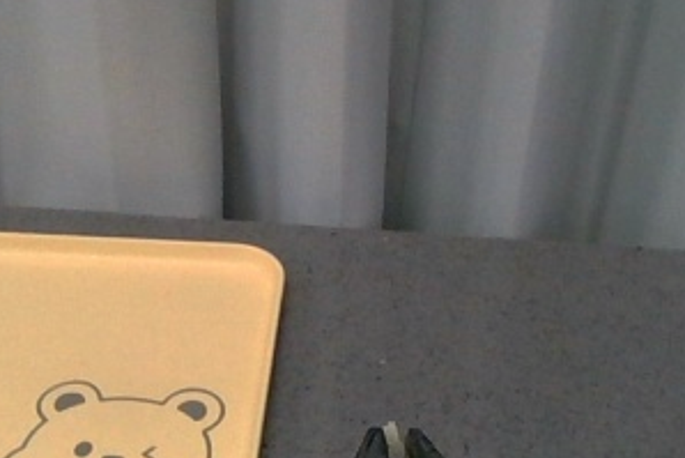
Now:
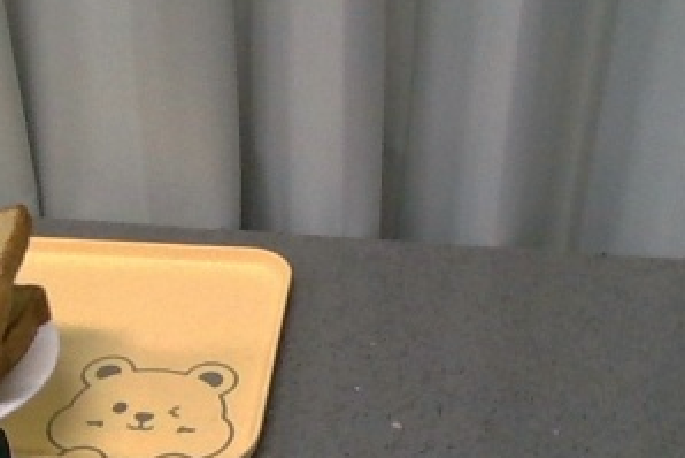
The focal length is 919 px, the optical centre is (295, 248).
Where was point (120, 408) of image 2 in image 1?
[83, 450]
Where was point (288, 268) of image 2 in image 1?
[280, 268]
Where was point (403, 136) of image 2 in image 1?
[410, 113]
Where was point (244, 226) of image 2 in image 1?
[227, 214]
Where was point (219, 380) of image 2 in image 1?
[202, 412]
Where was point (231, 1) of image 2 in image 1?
out of view
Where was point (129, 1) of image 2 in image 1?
out of view
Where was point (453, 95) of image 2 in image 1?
[470, 65]
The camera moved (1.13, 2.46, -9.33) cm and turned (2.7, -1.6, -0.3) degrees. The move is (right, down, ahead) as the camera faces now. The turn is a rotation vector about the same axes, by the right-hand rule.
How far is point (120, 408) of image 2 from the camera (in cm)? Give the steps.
Match in image 1: (83, 450)
Lens distortion: small
Without the rotation = (83, 450) rotated by (-2.7, 1.6, 0.3) degrees = (106, 493)
Disparity in y = 493 - 408 = 85 px
Pixels from centre = 493 - 248 = 245 px
Depth = (focal length · move down - pixels from centre · move ahead) / disparity = (919 · 2.46 - 245 · (-9.33)) / 85 = (2260.74 - (-2285.85)) / 85 = 4546.59 / 85 = 53.5 cm
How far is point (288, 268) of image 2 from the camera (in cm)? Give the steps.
Match in image 1: (280, 268)
Lens distortion: small
Without the rotation = (280, 268) rotated by (-2.7, 1.6, 0.3) degrees = (305, 311)
Disparity in y = 311 - 268 = 43 px
Pixels from centre = 311 - 248 = 63 px
Depth = (focal length · move down - pixels from centre · move ahead) / disparity = (919 · 2.46 - 63 · (-9.33)) / 43 = (2260.74 - (-587.79)) / 43 = 2848.53 / 43 = 66.2 cm
